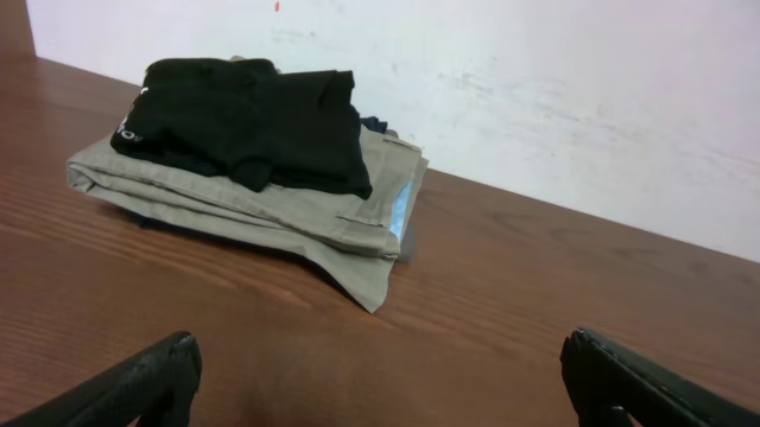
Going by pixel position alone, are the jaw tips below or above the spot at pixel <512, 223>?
below
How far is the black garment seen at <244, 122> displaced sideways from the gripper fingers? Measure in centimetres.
12.1 centimetres left
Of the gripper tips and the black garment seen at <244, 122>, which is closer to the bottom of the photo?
the gripper tips
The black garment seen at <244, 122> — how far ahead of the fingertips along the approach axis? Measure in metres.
0.263 metres
